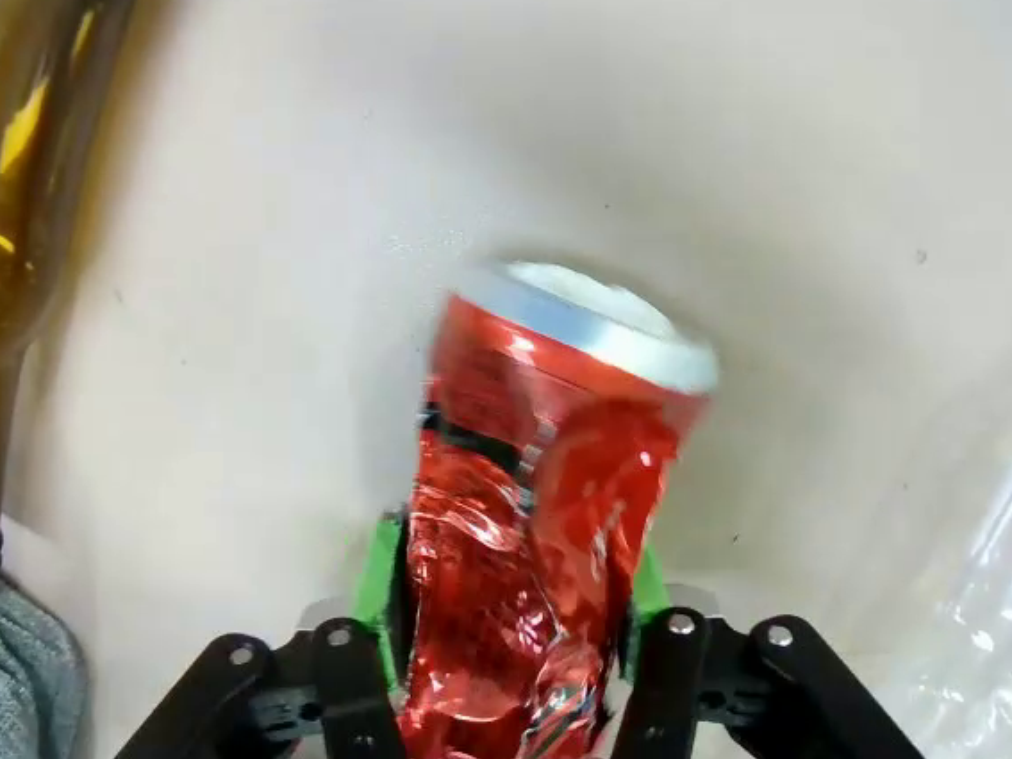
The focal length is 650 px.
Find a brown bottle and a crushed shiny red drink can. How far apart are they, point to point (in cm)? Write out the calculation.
Brown bottle: at (20, 20), depth ≈ 8.7 cm
Crushed shiny red drink can: at (568, 392), depth ≈ 11.6 cm
Gap in the image plane ≈ 12.8 cm
Depth gap = 11.6 - 8.7 = 2.9 cm
Distance = sqrt(gap in the image plane^2 + depth gap^2) = sqrt(12.8^2 + 2.9^2) = 13.1 cm
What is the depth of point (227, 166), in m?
0.131
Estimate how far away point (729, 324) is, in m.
0.139
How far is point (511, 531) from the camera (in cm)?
12.2
